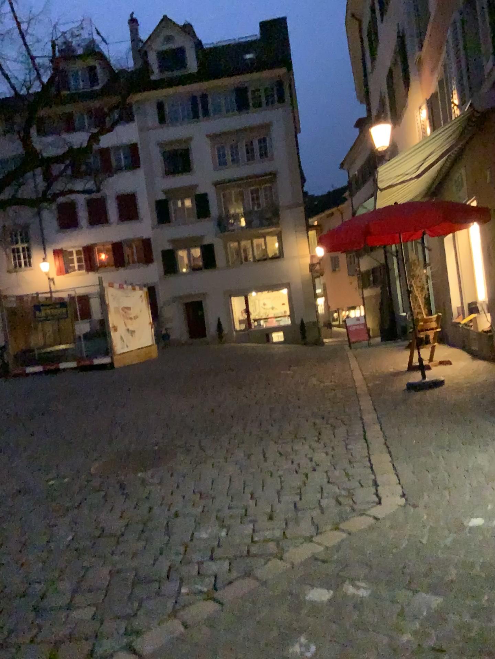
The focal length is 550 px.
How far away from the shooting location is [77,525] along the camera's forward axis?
3.42 meters

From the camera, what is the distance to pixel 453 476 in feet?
10.9

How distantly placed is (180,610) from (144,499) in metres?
1.44

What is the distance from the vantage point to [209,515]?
332 centimetres

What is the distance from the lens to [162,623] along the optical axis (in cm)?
227

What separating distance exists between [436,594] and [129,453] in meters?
3.27

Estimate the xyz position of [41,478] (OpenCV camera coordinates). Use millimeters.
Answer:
(-1645, 1257, 4395)

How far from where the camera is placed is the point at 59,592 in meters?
2.64

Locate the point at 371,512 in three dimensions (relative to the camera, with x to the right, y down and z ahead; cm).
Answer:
(69, 105, 302)

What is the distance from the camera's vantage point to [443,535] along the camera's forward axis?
261cm

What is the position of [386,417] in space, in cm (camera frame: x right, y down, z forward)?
(124, 84, 484)

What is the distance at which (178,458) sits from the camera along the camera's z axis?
15.1 ft

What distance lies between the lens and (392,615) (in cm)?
206

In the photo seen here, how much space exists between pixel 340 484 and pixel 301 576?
45.1 inches

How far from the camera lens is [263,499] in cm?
345
